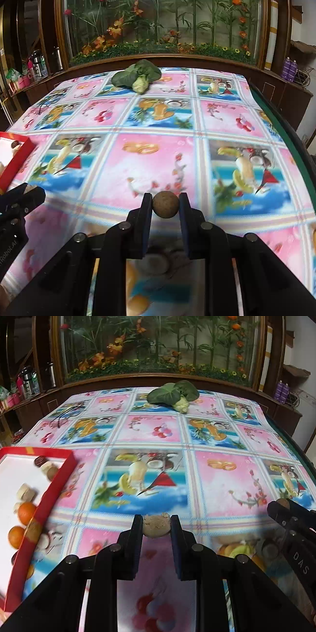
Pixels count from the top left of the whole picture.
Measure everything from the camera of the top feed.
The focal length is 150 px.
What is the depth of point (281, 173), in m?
0.181
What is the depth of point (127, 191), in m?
0.171
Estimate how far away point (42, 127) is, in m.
0.282
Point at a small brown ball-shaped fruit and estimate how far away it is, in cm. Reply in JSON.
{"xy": [166, 204], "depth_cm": 10.2}
